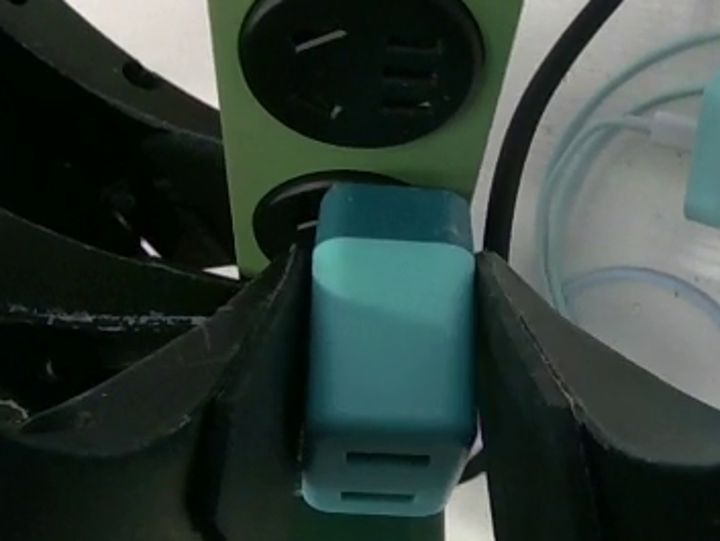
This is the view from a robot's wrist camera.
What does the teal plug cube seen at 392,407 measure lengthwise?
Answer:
0.05 m
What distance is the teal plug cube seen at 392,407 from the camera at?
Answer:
0.12 m
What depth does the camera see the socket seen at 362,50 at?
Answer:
0.12 m
